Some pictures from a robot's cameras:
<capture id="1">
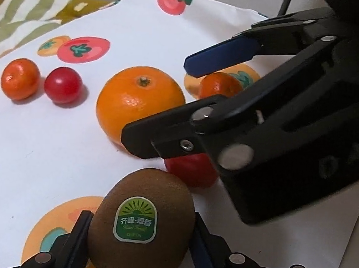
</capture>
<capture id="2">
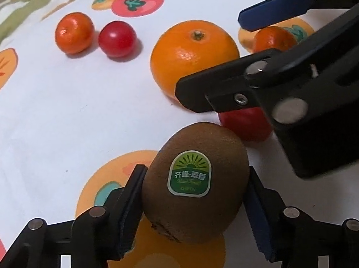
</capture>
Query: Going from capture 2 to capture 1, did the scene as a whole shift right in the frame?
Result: no
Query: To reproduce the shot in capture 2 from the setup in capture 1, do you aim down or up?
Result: down
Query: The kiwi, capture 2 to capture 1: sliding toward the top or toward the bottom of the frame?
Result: toward the bottom
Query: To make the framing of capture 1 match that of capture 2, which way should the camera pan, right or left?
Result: left
